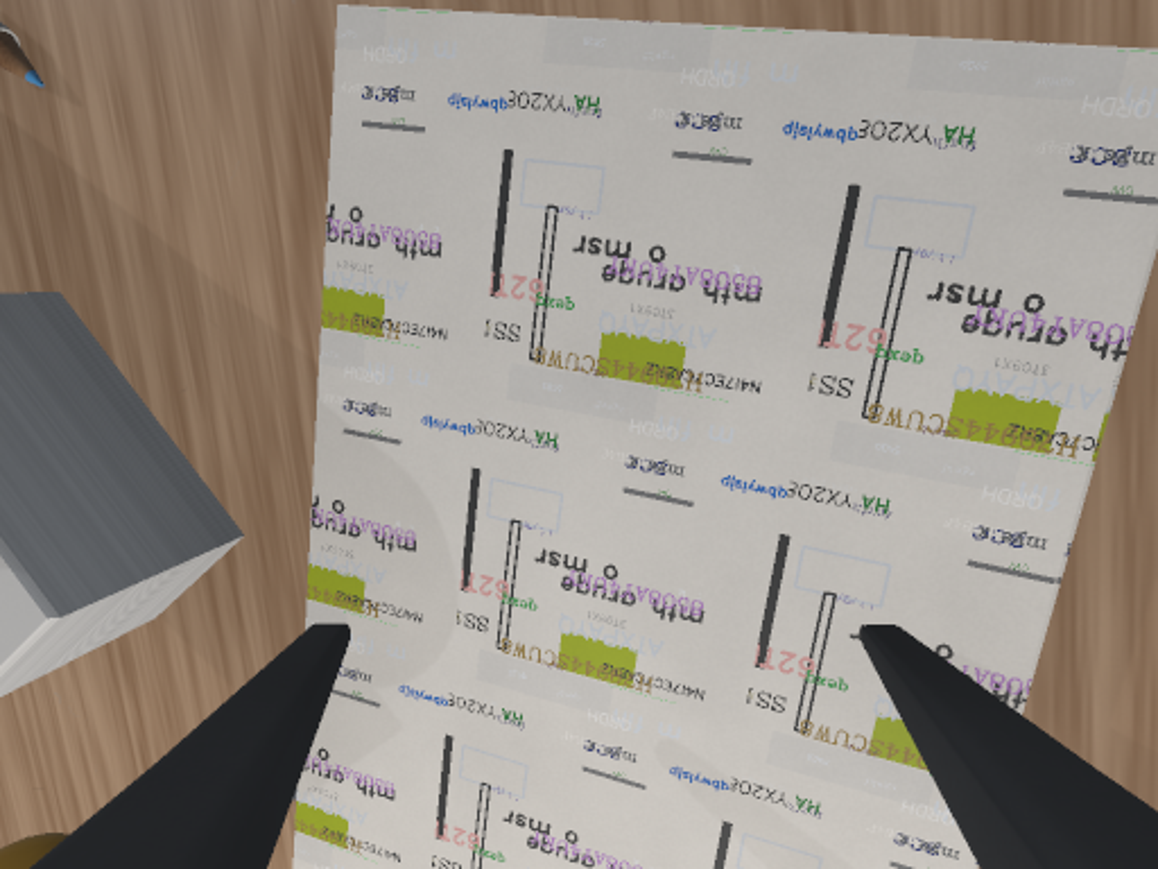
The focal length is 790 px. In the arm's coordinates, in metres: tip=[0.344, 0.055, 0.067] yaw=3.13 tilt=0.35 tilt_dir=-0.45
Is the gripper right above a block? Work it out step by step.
Block: at (87, 496)
Where the gripper would land: (637, 583)
Offset right in the picture ≈ -0.121 m
Offset up in the picture ≈ 0.012 m
Picture right, in the arm's axes = (cos(yaw), sin(yaw)) = (cos(3.13), sin(3.13)) = (-1.000, 0.012)
Picture up, in the arm's axes = (-sin(yaw), cos(yaw)) = (-0.012, -1.000)
Move = offset right × picture right + offset up × picture up = -0.121 × (-1.000, 0.012) + 0.012 × (-0.012, -1.000) = (0.121, -0.013) m
Goal = tip + move = (0.344, 0.055) + (0.121, -0.013) = (0.465, 0.042) m
Distance to move = √(0.121² + (-0.013)²) = 0.122 m
Lined up (within 0.02 m)? 0.122 ≥ 0.02, so no
